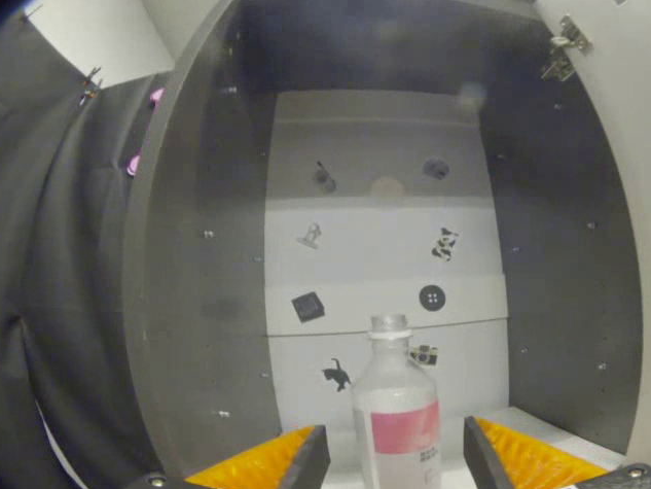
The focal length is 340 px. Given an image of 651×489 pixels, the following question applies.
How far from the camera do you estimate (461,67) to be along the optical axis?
434mm

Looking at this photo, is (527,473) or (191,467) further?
(191,467)

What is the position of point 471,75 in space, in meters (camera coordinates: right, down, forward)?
(0.231, -0.336, 0.455)

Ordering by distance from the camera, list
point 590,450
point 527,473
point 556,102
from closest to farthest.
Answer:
1. point 527,473
2. point 590,450
3. point 556,102

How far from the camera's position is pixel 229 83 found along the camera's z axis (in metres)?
0.297

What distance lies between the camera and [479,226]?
483 millimetres

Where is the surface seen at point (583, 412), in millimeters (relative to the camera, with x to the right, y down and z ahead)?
(279, 218, 238)

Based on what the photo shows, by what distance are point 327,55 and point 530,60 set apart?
29.7cm

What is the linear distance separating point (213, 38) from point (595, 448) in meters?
0.602

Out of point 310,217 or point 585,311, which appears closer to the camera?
point 585,311

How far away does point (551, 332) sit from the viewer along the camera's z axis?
326mm

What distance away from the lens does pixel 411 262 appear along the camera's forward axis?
0.474 metres

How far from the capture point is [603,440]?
192 mm

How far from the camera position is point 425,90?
536 mm

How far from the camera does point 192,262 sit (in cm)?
23.6

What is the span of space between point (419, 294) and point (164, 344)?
14.49 inches

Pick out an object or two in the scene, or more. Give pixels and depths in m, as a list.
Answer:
- open cabinet (202,244): 0.258 m
- bottle (399,424): 0.178 m

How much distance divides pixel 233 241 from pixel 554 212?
37.6cm
